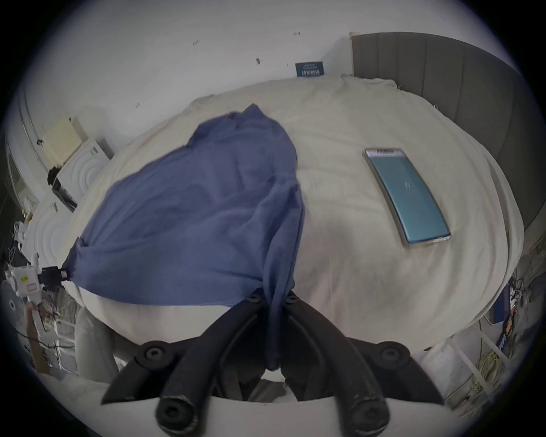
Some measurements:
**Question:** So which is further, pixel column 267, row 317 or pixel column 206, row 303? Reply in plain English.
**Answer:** Between pixel column 267, row 317 and pixel column 206, row 303, the more distant from the lens is pixel column 206, row 303.

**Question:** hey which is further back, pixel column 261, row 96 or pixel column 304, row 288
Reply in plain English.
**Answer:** When pixel column 261, row 96 and pixel column 304, row 288 are compared by camera distance, the farther is pixel column 261, row 96.

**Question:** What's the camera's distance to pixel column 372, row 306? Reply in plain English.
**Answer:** Pixel column 372, row 306 appears at a camera distance of 109 mm.

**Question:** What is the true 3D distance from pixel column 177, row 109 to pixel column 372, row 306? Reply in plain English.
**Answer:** Pixel column 372, row 306 lies at a distance from pixel column 177, row 109 of about 1395 mm.

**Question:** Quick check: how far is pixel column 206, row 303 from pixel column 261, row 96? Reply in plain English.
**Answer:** Measured in 3D, the distance from pixel column 206, row 303 to pixel column 261, row 96 is 670 mm.

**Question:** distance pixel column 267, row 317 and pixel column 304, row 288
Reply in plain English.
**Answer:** As the crow flies, pixel column 267, row 317 to pixel column 304, row 288 is 59 mm.

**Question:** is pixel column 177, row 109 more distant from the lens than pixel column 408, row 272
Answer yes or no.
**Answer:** Yes

